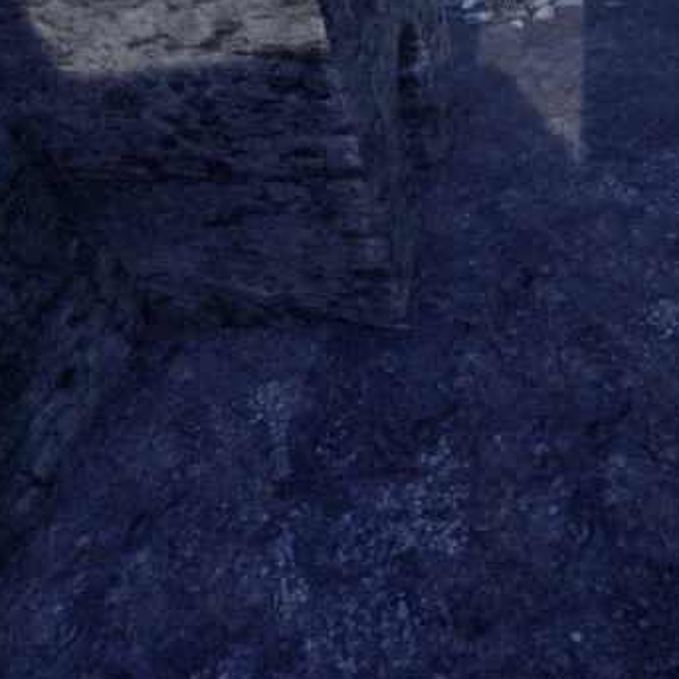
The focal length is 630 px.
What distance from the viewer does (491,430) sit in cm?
460

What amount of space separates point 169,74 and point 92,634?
143 inches

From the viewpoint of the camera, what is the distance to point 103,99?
452 cm

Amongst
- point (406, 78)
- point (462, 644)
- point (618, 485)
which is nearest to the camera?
point (462, 644)

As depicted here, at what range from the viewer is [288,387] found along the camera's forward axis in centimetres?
545

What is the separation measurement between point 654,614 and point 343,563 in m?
1.88

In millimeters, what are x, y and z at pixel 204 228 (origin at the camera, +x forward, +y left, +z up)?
(5231, 1054, 918)

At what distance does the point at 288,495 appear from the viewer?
474 cm

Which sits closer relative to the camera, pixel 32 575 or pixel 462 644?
pixel 462 644

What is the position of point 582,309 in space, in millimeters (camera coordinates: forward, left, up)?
(5111, -2062, 257)

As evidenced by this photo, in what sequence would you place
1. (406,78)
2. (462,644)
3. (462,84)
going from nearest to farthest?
1. (462,644)
2. (406,78)
3. (462,84)

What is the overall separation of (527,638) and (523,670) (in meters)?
0.16

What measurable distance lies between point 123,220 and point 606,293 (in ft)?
13.4

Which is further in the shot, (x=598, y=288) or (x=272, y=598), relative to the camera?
(x=598, y=288)

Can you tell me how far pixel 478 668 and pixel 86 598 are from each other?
2.64 m

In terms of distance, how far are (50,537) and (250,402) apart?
167 cm

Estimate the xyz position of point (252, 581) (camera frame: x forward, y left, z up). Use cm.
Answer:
(439, 53, -154)

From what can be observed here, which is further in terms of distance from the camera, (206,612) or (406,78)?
(406,78)

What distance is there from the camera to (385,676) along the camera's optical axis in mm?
3760

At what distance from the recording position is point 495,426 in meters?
4.61

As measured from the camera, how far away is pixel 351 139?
4.18 metres

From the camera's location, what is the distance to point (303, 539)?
14.7 feet

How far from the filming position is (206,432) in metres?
5.37
